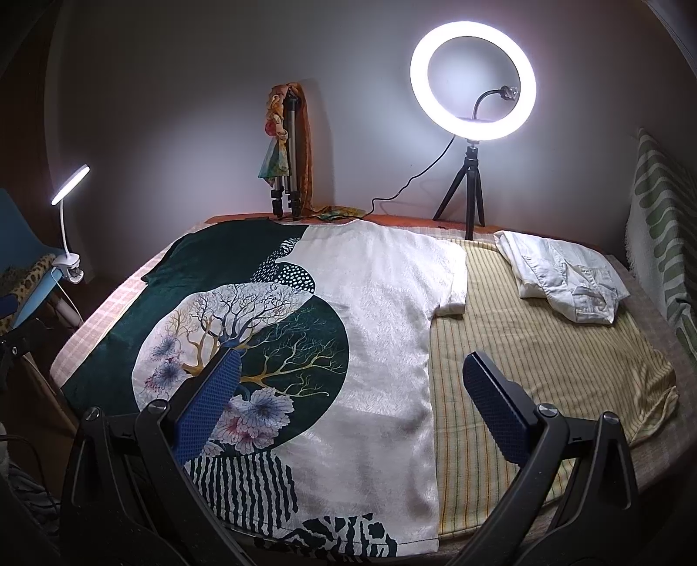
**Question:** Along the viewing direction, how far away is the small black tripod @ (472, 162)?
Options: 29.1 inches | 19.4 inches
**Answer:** 19.4 inches

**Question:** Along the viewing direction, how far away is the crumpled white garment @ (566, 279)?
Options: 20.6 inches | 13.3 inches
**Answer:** 13.3 inches

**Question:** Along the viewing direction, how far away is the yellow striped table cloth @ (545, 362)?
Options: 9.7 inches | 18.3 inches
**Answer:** 9.7 inches

